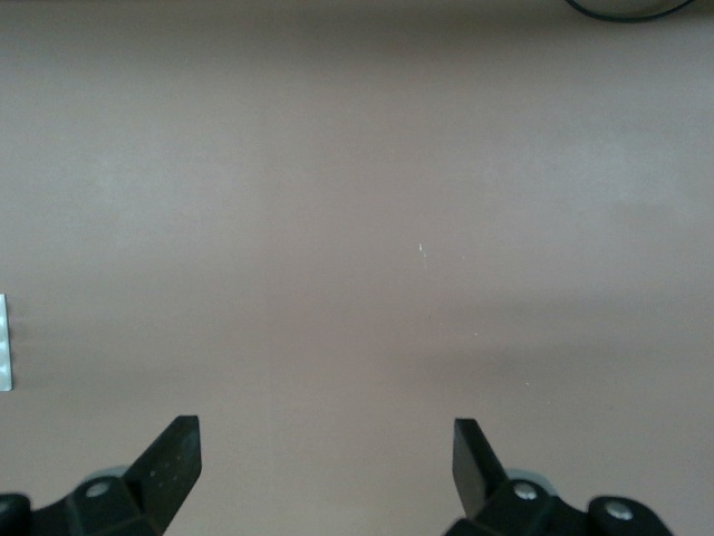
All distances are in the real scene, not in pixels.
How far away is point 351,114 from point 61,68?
363 mm

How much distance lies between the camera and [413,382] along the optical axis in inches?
22.91

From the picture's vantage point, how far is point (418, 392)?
1.915ft

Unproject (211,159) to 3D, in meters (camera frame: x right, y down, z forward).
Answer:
(-0.188, -0.140, 0.545)

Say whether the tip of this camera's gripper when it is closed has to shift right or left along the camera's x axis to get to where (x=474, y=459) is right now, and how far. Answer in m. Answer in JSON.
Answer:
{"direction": "right", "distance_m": 0.043}

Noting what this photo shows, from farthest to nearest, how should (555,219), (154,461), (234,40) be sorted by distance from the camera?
1. (555,219)
2. (234,40)
3. (154,461)

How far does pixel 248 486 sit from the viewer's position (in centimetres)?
58.7

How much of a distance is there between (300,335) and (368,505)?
0.26 m

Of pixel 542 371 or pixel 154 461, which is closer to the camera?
pixel 154 461

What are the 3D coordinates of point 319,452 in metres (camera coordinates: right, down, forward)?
(-0.055, 0.249, 0.586)

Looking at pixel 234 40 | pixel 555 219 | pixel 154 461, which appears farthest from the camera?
pixel 555 219

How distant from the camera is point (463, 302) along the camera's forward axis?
1.884ft

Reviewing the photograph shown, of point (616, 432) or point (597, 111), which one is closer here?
point (597, 111)

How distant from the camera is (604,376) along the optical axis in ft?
1.94

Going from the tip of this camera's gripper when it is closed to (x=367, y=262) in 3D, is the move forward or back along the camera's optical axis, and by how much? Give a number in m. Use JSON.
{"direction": "forward", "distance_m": 0.401}

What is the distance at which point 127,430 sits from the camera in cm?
57.4

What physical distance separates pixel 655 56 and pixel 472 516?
655 mm

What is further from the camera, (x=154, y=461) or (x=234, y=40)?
(x=234, y=40)

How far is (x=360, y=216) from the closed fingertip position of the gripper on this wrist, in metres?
0.42

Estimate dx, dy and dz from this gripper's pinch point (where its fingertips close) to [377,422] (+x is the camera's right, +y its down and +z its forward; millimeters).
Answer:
(35, 148, 422)

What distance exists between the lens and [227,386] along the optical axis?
573 millimetres

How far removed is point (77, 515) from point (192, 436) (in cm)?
4.9

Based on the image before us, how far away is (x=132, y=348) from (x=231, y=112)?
333mm

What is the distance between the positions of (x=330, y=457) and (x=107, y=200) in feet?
1.47

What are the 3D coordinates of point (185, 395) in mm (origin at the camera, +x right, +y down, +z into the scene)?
(-232, 168, 573)

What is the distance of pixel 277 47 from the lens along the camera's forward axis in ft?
1.76

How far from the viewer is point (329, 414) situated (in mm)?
582
